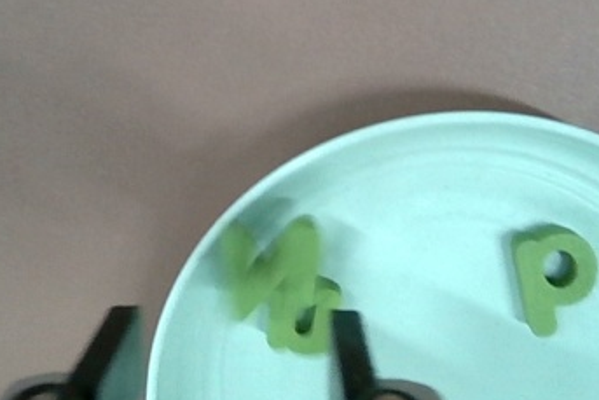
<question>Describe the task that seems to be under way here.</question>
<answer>A gripper seems to be picking up or placing green letter-shaped pieces on a plate.</answer>
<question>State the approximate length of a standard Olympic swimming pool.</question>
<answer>A standard Olympic swimming pool is about 50 metres long.</answer>
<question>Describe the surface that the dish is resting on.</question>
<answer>The dish rests on a plain, brownish surface.</answer>
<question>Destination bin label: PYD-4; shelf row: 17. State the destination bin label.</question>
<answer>The destination bin label is PYD-4.</answer>
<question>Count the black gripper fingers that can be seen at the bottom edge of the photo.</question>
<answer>Two gripper fingers</answer>
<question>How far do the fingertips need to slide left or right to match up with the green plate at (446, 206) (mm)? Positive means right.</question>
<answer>65</answer>
